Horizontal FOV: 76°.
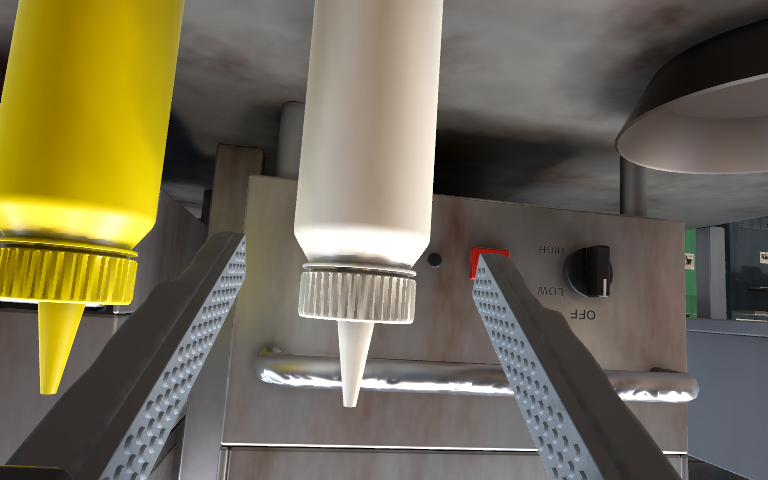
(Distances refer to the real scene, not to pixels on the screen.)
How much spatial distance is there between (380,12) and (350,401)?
156 millimetres

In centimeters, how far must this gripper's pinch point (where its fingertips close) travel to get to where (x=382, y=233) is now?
2.0

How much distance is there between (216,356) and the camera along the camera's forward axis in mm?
503

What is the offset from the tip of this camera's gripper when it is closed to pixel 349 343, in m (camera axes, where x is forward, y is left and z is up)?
(0.030, 0.007, -0.033)

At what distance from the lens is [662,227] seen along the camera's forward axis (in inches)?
16.94

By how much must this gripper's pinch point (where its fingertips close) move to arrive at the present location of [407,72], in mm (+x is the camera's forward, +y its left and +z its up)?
(25, -17, 75)

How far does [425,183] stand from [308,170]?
47mm

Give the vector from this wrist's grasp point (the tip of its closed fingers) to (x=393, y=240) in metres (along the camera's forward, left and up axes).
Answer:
(0.017, -0.011, 0.008)

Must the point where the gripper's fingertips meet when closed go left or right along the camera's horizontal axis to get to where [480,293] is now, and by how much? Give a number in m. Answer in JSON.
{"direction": "right", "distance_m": 0.039}

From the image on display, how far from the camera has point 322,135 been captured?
7.53 inches

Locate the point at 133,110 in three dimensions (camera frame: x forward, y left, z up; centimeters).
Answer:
(18.6, 9.5, 4.9)

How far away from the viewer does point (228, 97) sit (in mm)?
408

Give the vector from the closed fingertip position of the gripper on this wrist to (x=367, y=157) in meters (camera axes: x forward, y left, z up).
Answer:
(0.016, -0.001, 0.040)

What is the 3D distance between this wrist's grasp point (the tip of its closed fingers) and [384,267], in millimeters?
20

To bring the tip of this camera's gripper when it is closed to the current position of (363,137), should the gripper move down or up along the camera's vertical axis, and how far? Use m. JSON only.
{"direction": "up", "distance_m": 0.047}

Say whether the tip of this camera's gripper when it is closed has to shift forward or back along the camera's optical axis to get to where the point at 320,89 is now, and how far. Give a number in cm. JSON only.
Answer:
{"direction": "forward", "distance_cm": 2.8}

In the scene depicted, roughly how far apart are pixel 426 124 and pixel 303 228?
0.07 meters

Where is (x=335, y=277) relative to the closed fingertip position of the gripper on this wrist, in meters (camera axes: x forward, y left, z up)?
(0.016, 0.011, -0.006)

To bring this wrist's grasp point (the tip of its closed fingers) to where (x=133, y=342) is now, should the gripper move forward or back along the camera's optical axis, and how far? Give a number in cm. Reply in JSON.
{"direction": "back", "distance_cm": 6.8}

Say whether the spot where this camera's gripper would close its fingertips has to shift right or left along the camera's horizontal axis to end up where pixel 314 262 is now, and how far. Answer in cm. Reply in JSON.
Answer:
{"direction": "left", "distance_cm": 2.0}
